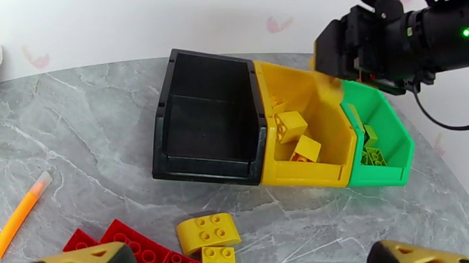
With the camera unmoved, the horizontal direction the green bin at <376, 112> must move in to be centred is left.
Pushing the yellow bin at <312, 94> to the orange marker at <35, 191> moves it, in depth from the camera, closer
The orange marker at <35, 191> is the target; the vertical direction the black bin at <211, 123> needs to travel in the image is down.
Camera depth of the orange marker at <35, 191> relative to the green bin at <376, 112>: closer.
